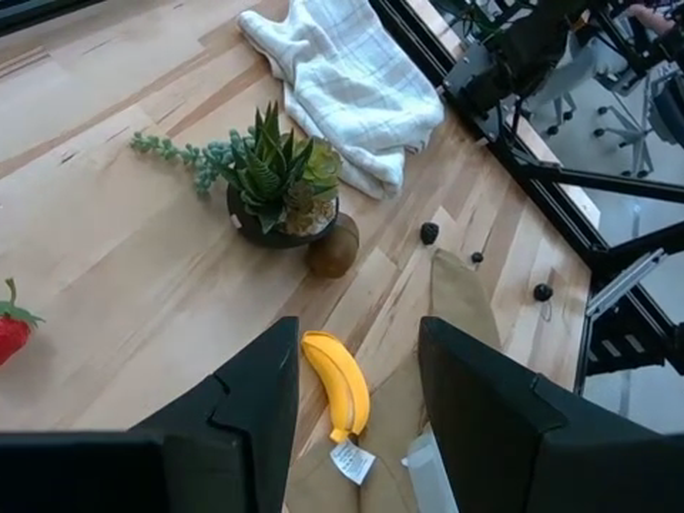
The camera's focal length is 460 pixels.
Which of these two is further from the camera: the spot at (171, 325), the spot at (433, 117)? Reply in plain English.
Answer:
From the camera's viewpoint, the farther of the spot at (171, 325) and the spot at (433, 117) is the spot at (433, 117).
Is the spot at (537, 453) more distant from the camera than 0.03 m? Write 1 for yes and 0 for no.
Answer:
1
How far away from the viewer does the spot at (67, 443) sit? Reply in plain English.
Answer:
In this image, the depth of the spot at (67, 443) is roughly 0.033 m.
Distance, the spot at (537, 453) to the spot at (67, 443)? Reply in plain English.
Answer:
The estimated distance from the spot at (67, 443) to the spot at (537, 453) is 0.054 m.
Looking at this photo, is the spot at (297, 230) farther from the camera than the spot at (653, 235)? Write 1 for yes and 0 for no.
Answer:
0
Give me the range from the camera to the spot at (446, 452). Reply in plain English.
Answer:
The distance between the lens and the spot at (446, 452) is 0.089 m.
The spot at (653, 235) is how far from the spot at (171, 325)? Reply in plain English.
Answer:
Measured in 3D, the distance from the spot at (171, 325) to the spot at (653, 235) is 0.750 m.
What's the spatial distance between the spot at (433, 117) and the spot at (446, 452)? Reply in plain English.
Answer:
The segment joining the spot at (433, 117) and the spot at (446, 452) has a length of 0.581 m.
